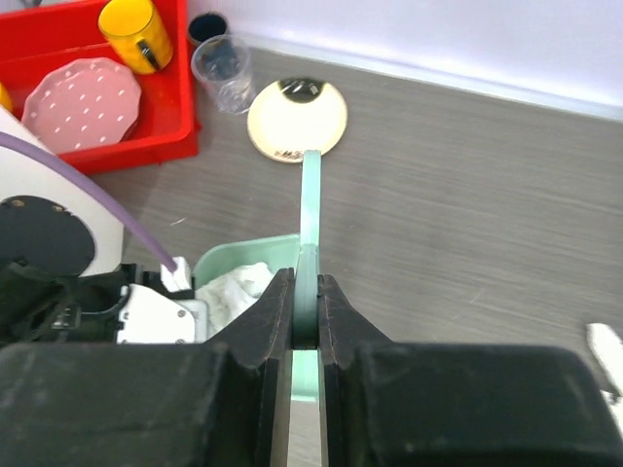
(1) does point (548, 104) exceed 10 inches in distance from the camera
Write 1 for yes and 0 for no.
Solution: 1
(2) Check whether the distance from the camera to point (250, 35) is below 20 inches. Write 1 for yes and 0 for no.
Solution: 0
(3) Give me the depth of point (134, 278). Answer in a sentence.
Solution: Along the camera's viewing axis, point (134, 278) is 11.9 inches out.
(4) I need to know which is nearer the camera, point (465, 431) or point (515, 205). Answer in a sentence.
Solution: Of the two, point (465, 431) and point (515, 205), the one nearest the camera is point (465, 431).
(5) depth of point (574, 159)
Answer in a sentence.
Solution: The range from the camera to point (574, 159) is 21.5 inches.
